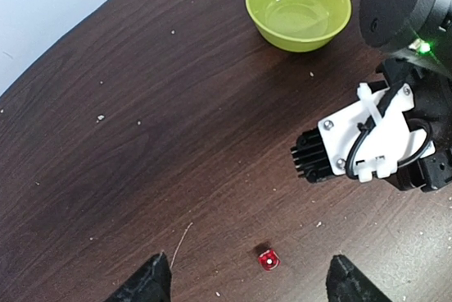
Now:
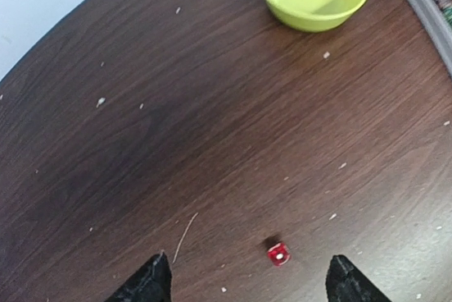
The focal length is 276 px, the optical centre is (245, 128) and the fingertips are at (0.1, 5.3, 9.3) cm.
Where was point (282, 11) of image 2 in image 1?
[270, 34]
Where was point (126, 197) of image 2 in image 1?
[125, 208]
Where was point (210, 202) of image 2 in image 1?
[204, 212]
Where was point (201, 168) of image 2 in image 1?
[195, 181]
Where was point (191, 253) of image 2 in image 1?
[186, 260]
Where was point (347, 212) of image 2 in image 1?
[332, 220]
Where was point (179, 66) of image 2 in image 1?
[175, 85]
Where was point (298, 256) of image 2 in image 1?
[287, 262]
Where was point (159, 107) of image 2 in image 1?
[156, 124]
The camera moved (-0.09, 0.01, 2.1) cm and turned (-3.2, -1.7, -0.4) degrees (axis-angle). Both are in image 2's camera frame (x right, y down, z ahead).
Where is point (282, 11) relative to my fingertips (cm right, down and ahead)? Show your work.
Same point in image 1: (270, 34)
Lens distortion: small
Corrected for the turn = (270, 34) rotated by (3.2, 1.7, 0.4) degrees = (280, 16)
Shift in y = 16 − 11 = 5 px, too small to triangulate
Depth ≈ 24.0 cm
Right of the camera ≈ 3.5 cm
Down from the camera ≈ -10.8 cm
Offset = (right, down, depth) − fingertips = (3.5, -10.8, 24.0) − (0.1, 5.3, 9.3) = (3.4, -16.1, 14.7) cm
If I closed now, would that point be between the fingertips? no
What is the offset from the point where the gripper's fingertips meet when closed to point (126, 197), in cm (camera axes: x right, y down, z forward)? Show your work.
Same point in image 1: (125, 208)
Lens distortion: too large to triangulate
Depth ≈ 25.6 cm
Right of the camera ≈ -12.0 cm
Down from the camera ≈ 7.0 cm
Offset = (right, down, depth) − fingertips = (-12.0, 7.0, 25.6) − (0.1, 5.3, 9.3) = (-12.1, 1.7, 16.3) cm
If I closed now, would that point be between the fingertips? no
